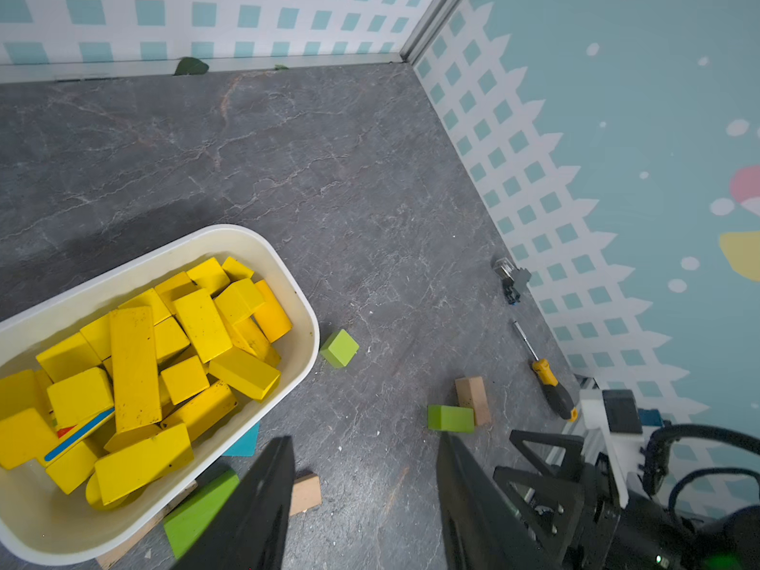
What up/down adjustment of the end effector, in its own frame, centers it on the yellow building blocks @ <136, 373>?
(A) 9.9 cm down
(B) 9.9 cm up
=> (A)
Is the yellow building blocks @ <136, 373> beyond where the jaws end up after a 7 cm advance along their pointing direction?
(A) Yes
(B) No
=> (A)
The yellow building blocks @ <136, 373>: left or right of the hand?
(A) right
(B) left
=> (B)
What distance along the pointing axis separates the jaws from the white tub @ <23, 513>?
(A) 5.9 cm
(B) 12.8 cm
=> (A)
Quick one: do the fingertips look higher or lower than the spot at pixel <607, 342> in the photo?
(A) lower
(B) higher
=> (A)
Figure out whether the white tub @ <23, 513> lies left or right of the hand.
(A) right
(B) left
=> (B)
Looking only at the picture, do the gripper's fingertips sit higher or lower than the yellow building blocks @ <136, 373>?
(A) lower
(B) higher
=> (A)
